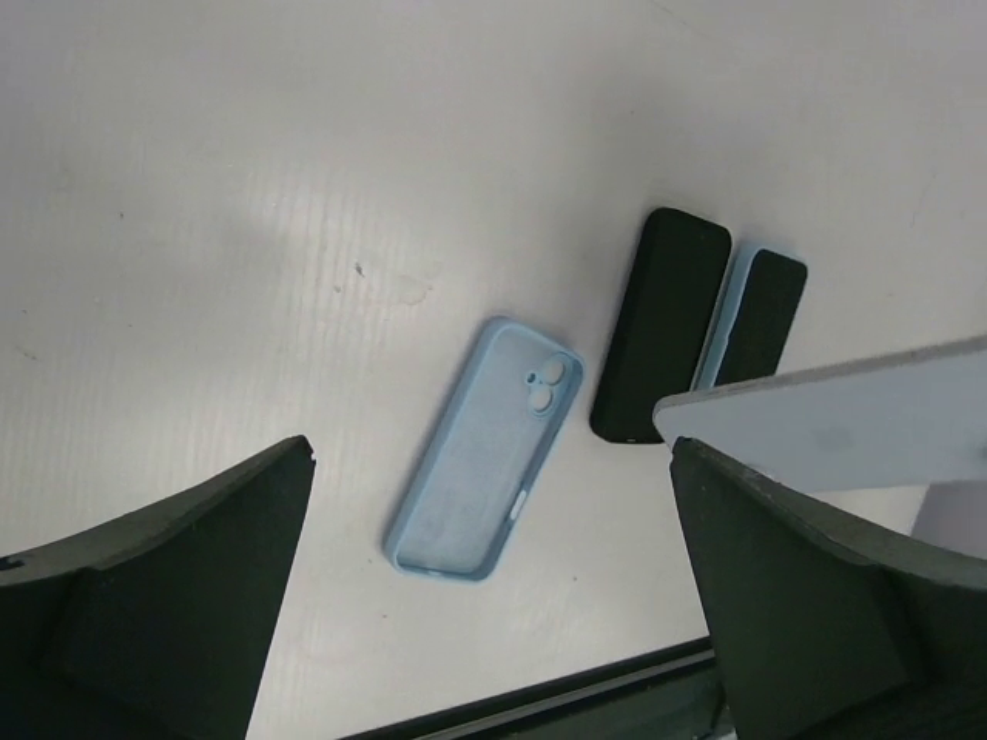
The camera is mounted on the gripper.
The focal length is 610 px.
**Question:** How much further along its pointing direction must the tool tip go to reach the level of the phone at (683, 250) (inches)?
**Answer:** I'd say 8.7 inches.

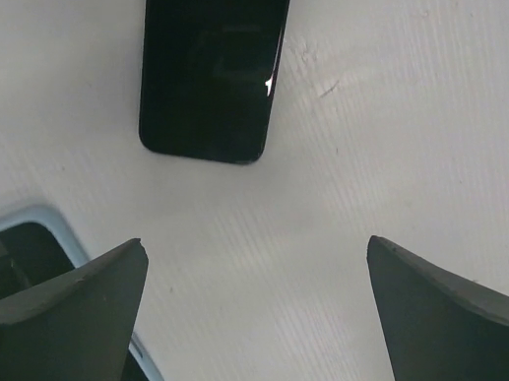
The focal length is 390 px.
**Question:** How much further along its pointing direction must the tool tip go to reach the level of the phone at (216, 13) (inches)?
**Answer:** I'd say 4.6 inches.

